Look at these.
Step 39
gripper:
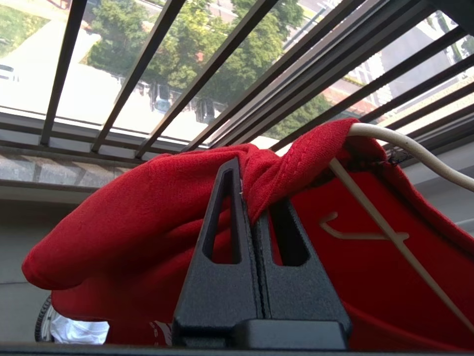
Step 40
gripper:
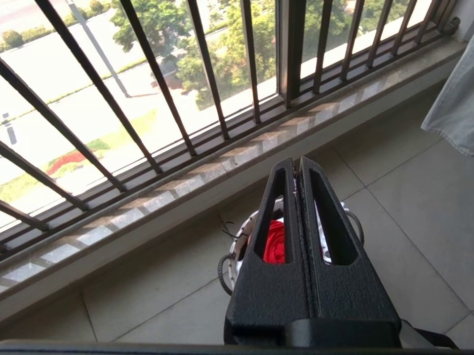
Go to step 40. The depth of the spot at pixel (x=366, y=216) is 130.3cm.
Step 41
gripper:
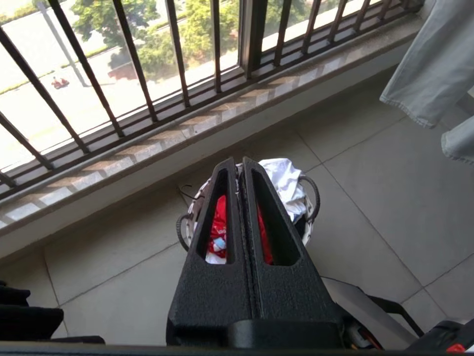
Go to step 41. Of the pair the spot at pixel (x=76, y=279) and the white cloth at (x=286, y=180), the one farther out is the spot at pixel (x=76, y=279).
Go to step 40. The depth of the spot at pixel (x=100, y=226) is 112.8cm.
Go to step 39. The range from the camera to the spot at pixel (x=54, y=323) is 68.9cm.
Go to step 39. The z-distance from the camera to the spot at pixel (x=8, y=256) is 98.0cm.
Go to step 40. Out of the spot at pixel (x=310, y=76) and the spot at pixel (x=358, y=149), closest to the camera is the spot at pixel (x=310, y=76).
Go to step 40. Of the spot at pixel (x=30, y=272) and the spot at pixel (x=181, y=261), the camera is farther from the spot at pixel (x=181, y=261).
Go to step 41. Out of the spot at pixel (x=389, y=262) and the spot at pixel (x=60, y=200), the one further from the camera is the spot at pixel (x=389, y=262).
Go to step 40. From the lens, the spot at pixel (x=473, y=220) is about 125.0cm away.
